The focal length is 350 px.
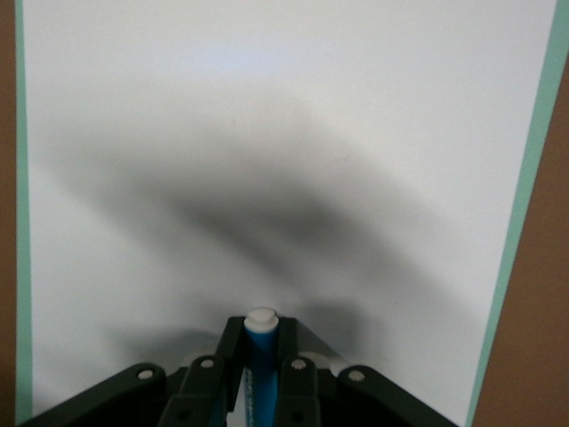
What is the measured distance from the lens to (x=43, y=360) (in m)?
0.161

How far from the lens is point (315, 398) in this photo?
95 millimetres

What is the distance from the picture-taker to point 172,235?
0.151m

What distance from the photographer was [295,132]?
0.143m

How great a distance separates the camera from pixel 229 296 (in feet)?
0.510

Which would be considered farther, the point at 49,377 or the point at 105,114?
the point at 49,377

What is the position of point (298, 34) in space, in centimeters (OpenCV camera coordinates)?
(0.5, -7.3, 13.7)

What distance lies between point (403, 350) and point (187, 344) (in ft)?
0.330

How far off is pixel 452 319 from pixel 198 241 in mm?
121

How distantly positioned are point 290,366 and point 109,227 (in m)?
0.097

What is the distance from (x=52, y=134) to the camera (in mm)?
144

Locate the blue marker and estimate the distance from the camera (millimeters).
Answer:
(260, 368), 144 millimeters

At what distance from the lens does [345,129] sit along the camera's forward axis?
143mm

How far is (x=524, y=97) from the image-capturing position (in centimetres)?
14.1

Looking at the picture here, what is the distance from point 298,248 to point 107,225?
85 millimetres

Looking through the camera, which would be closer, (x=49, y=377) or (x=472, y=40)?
(x=472, y=40)

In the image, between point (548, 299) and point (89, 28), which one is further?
point (548, 299)

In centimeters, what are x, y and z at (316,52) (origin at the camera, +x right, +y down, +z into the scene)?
(1.2, -6.6, 13.8)
